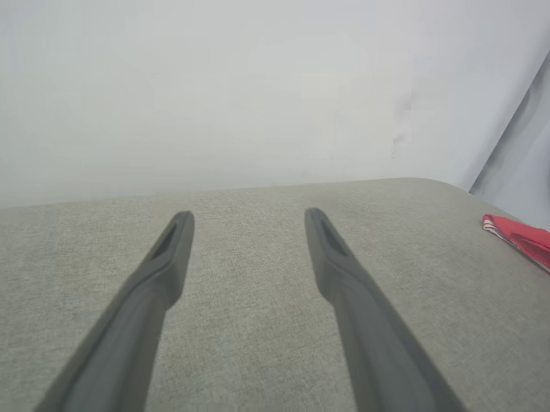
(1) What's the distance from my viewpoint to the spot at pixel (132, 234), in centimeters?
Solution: It's about 26.9 centimeters away.
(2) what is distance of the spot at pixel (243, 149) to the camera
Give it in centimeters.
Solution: About 55.1 centimeters from the camera.
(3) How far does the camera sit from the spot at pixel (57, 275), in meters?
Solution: 0.210 meters.
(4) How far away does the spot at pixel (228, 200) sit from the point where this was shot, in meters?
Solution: Depth: 0.361 meters.
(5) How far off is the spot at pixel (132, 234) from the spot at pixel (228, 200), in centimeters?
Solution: Roughly 12.6 centimeters in a straight line.
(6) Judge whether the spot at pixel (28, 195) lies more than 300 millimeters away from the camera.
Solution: Yep
